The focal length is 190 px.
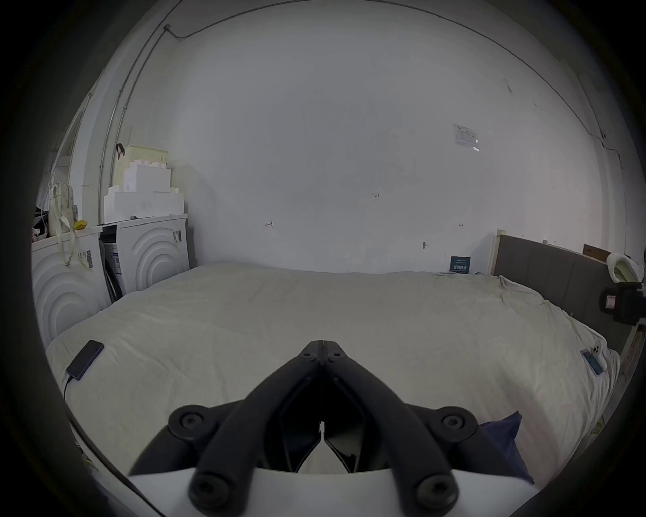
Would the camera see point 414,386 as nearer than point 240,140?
Yes

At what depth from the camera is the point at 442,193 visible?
101.9cm

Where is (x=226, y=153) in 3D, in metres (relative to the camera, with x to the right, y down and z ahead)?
(-0.660, -0.717, 1.065)

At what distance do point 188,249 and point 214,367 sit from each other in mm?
1263

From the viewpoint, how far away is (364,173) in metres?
1.039

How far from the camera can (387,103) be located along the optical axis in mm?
905

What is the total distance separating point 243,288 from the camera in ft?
2.565

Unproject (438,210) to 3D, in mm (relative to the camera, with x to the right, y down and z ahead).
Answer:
(727, -311, 1048)

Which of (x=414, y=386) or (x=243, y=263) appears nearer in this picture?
(x=414, y=386)

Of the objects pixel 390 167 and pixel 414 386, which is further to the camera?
pixel 390 167

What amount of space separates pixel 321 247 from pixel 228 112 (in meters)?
1.199

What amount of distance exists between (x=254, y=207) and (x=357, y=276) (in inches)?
30.10

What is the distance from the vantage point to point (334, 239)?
1.143 m

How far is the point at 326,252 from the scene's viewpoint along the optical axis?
1.166 meters

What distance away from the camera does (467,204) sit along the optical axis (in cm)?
101.3

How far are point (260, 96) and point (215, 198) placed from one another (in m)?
0.786

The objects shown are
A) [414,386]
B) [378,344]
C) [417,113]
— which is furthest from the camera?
[417,113]

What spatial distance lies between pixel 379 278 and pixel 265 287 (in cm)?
59.6

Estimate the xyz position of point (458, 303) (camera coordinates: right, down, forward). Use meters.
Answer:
(0.568, 0.188, 0.662)

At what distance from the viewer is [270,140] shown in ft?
3.375

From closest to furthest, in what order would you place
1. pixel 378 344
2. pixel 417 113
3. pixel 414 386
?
pixel 414 386
pixel 378 344
pixel 417 113

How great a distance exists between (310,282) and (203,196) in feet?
3.302

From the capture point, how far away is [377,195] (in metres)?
1.063
